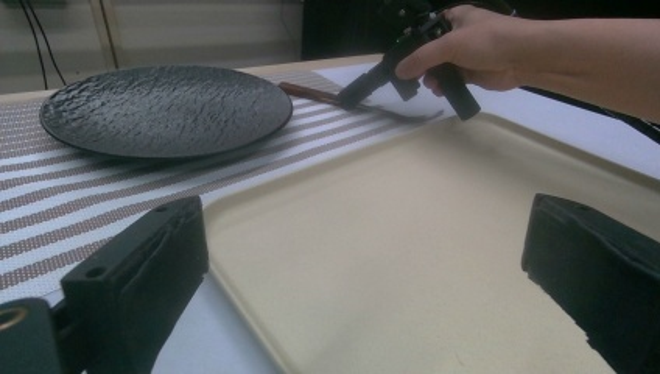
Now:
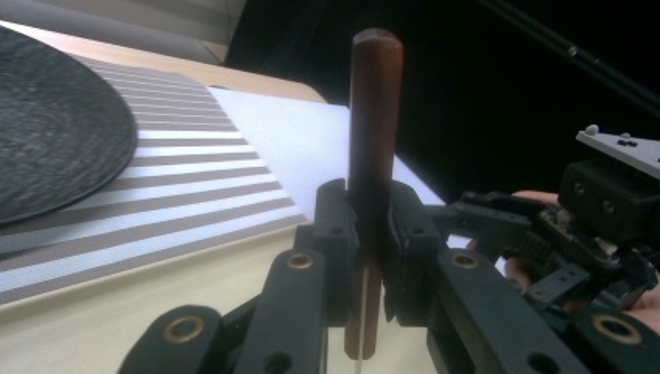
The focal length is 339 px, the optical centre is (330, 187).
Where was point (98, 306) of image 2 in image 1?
[313, 183]
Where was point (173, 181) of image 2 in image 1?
[320, 123]
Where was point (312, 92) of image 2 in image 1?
hidden
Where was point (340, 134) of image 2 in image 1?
hidden
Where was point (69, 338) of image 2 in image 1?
[306, 198]
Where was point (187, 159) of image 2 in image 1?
[322, 111]
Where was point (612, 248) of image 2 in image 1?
out of view
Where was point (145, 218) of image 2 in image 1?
[314, 144]
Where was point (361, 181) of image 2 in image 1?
moved
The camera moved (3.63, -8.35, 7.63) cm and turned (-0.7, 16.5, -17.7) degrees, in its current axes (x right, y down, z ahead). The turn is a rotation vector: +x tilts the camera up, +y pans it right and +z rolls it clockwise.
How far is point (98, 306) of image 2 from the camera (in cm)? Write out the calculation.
Same point in image 1: (313, 183)
Lens distortion: small
Corrected for the turn = (313, 183) rotated by (0.7, -16.5, 17.7) degrees = (215, 158)
Disparity in y = 158 - 306 = -148 px
Pixels from centre = 158 - 187 = -29 px
Depth = (focal length * move down - pixels from centre * move ahead) / disparity = (339 * (-8.35) - (-29) * 7.63) / (-148) = (-2830.65 - (-221.27)) / (-148) = -2609.38 / (-148) = 17.6 cm
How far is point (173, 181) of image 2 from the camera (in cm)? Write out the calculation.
Same point in image 1: (320, 123)
Lens distortion: small
Corrected for the turn = (320, 123) rotated by (0.7, -16.5, 17.7) degrees = (242, 100)
Disparity in y = 100 - 181 = -81 px
Pixels from centre = 100 - 187 = -87 px
Depth = (focal length * move down - pixels from centre * move ahead) / disparity = (339 * (-8.35) - (-87) * 7.63) / (-81) = (-2830.65 - (-663.81)) / (-81) = -2166.84 / (-81) = 26.8 cm
